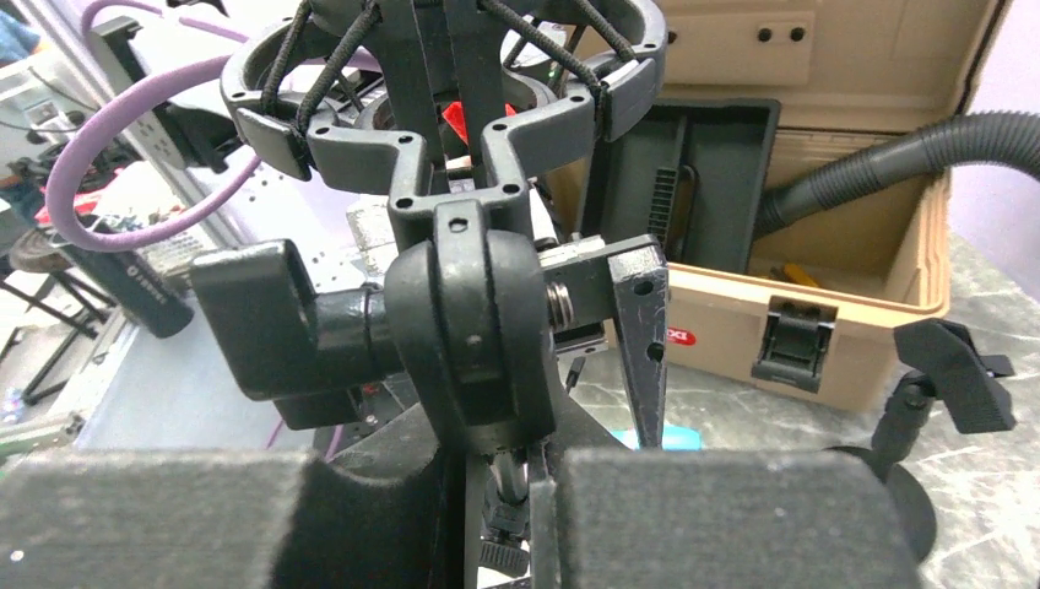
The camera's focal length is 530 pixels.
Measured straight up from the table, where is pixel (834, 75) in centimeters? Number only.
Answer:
24.3
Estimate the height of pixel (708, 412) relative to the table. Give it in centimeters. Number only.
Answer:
0.0
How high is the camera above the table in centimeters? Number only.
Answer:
52.1
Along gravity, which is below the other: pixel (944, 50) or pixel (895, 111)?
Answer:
pixel (895, 111)
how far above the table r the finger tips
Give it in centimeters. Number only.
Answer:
40.6
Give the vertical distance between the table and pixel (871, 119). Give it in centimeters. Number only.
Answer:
19.4
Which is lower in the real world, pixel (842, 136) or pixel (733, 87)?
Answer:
pixel (842, 136)
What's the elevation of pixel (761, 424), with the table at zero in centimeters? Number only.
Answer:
0.0
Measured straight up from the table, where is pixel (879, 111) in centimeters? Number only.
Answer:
19.9
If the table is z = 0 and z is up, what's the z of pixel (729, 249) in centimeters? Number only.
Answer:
8.9
